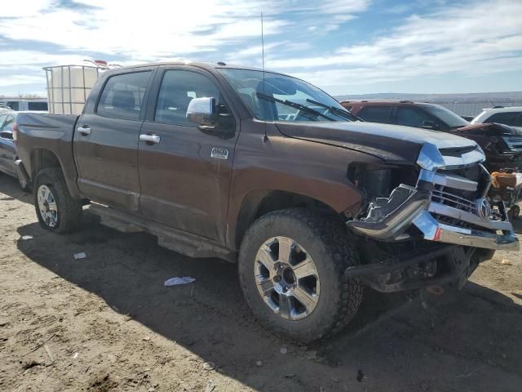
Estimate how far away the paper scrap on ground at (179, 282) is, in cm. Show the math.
Edges: (163, 283), (195, 278)
Actual size ~ 30.3 cm
Size in pixels = sqrt((195 - 163)**2 + (283 - 278)**2) = 32 px
Focal length ~ 440 px
Depth = focal length * actual size / size in pixels = 440 * 30.3 / 32 = 416.6 cm
